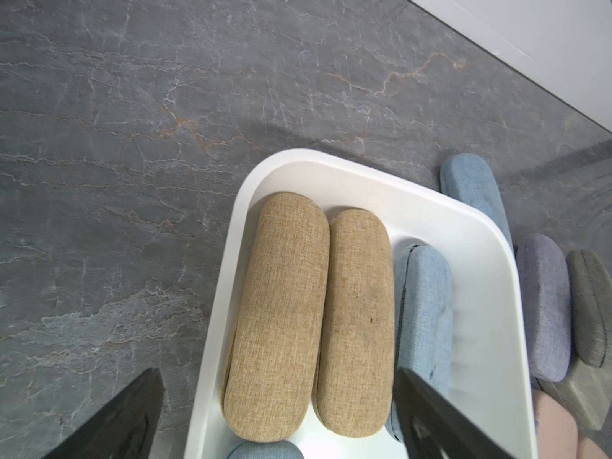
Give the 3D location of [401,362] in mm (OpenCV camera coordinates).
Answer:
(77, 103, 221)

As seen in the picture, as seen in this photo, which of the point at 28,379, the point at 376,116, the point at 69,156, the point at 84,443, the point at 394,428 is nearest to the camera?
the point at 84,443

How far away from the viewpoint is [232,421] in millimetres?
154

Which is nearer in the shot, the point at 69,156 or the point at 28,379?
the point at 28,379

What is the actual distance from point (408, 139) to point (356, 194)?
0.167 metres

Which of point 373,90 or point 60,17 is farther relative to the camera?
point 373,90

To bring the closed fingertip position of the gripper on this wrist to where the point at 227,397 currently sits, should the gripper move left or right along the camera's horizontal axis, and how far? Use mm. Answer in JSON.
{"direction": "left", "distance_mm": 40}

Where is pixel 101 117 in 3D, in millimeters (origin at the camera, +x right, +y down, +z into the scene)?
(-156, -80, 180)

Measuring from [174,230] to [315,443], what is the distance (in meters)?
0.192

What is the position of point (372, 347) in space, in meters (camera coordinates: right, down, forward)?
(0.048, 0.081, 0.194)

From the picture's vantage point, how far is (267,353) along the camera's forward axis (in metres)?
0.164

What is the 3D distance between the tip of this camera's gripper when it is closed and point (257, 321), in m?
0.076

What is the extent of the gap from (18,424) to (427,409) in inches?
8.51

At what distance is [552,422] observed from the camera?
29.1 cm

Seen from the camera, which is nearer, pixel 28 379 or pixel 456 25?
pixel 28 379

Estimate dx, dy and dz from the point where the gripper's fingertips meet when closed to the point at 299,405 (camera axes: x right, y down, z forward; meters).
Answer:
(0.005, 0.057, 0.075)

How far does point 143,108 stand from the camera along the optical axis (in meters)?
0.196

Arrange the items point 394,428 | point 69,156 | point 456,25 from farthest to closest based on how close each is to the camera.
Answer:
point 456,25 > point 394,428 > point 69,156

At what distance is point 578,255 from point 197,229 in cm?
48.7

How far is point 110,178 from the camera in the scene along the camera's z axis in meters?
0.175

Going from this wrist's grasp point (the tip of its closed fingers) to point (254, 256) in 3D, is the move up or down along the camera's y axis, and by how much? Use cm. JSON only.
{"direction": "up", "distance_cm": 3.3}

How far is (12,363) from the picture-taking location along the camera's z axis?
0.134m

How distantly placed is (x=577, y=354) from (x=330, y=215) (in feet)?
1.098

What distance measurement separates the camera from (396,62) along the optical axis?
346 mm

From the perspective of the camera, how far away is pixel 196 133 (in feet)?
0.693

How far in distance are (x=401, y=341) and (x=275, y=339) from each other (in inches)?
4.63

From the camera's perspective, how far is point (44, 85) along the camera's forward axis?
168 millimetres
